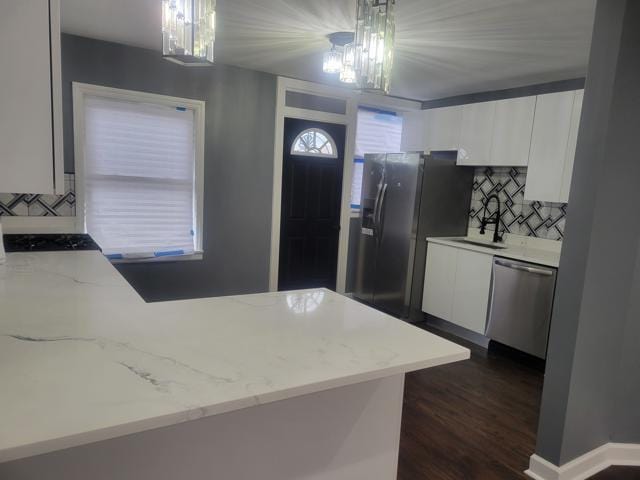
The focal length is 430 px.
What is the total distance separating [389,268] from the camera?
14.5 feet

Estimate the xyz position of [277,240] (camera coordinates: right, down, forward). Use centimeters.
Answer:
(-43, 1, 435)

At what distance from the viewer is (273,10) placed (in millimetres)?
2436

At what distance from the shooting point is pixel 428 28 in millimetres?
2594

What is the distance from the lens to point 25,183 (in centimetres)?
113

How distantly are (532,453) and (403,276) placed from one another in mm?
2122

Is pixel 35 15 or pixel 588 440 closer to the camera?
pixel 35 15

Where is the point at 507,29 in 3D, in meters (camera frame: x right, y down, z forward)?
(1.12, -1.25, 2.54)

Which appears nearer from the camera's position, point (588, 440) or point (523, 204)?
point (588, 440)

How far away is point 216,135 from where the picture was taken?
3.87 m

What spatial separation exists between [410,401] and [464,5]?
237cm

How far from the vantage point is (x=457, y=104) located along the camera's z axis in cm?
457

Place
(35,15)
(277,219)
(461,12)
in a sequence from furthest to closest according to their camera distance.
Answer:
1. (277,219)
2. (461,12)
3. (35,15)

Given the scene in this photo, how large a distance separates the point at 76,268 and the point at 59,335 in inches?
42.2

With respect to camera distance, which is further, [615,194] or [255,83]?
[255,83]

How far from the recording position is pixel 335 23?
8.44 ft

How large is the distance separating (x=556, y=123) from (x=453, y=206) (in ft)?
4.05

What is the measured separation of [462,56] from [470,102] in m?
1.39

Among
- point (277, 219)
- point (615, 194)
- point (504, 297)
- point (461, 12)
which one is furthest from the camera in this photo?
point (277, 219)

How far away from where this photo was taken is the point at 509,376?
3.26 m

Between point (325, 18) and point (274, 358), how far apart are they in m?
2.14

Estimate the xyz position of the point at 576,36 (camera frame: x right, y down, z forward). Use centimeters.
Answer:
(156, -124, 260)

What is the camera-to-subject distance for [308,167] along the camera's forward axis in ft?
14.6
